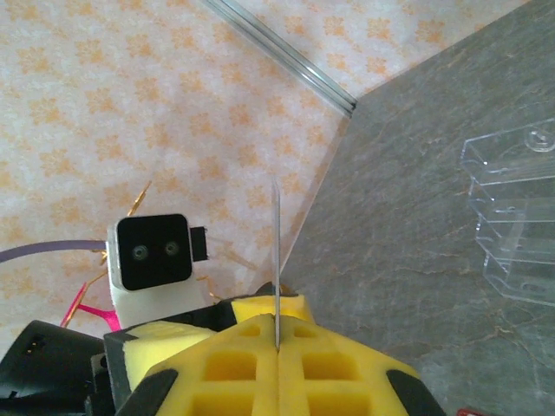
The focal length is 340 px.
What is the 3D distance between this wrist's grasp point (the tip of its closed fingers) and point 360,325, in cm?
36.5

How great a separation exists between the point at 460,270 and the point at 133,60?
0.689 m

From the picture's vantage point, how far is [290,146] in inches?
32.20

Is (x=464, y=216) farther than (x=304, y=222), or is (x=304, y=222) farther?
(x=304, y=222)

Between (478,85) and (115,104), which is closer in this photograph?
(478,85)

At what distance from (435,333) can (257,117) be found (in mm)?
597

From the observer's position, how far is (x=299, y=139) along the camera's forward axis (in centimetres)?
82.9

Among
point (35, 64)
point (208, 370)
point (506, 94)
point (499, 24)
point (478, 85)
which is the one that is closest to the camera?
point (208, 370)

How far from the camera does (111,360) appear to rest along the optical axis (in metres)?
0.138

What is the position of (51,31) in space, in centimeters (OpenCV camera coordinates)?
(-42.6, -32.3, 62.4)

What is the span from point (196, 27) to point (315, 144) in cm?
37.5

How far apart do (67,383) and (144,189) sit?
20.01 inches

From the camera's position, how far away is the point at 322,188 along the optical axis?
0.728 metres

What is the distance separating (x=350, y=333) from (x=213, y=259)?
38.1cm

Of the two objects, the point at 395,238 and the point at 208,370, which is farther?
the point at 395,238

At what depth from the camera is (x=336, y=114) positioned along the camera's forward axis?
877mm

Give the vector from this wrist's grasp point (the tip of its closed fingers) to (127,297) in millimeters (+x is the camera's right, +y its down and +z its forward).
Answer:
(-86, 16, 93)

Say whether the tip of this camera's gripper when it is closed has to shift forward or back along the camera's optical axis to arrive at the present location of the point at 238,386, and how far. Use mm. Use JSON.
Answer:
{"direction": "back", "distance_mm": 35}

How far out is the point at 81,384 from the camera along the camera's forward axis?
207 millimetres

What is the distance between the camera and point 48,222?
60.3cm

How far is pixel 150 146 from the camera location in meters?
0.683

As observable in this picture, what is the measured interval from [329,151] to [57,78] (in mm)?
598

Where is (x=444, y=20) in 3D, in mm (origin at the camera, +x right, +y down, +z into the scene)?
(276, -313, 568)

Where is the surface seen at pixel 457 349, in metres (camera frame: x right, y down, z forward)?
(0.161, 0.132, 0.306)

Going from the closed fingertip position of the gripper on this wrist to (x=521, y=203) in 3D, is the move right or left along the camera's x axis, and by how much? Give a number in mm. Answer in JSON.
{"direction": "right", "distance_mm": 193}

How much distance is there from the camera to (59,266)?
602 mm

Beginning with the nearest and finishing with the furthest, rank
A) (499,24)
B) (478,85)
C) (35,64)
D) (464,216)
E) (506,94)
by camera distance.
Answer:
(464,216)
(506,94)
(478,85)
(499,24)
(35,64)
